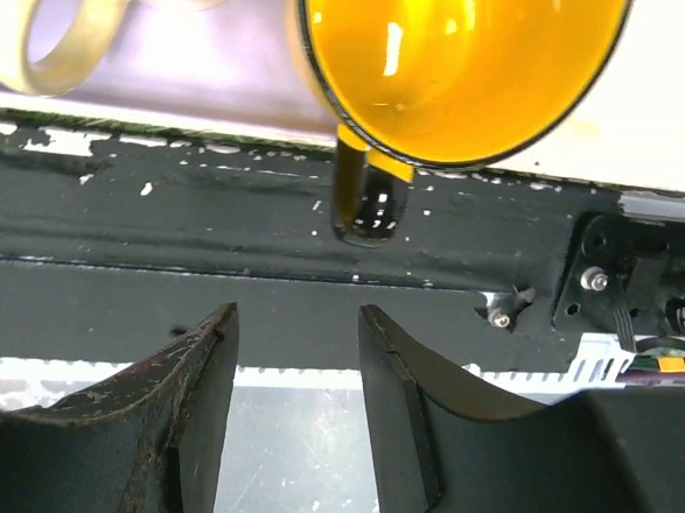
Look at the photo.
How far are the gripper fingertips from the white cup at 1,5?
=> The white cup at 1,5 lies roughly 4.5 inches from the fingertips.
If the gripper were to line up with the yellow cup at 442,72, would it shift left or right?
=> To line up with the yellow cup at 442,72, the gripper must shift right.
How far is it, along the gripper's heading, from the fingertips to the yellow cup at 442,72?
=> Looking down the gripper's axis, the fingertips are behind the yellow cup at 442,72 by 3.7 inches.
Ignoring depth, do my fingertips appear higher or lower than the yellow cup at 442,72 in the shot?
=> In the shot, the fingertips appear lower than the yellow cup at 442,72.
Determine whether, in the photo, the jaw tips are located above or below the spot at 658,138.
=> In the photo, the jaw tips are below the spot at 658,138.
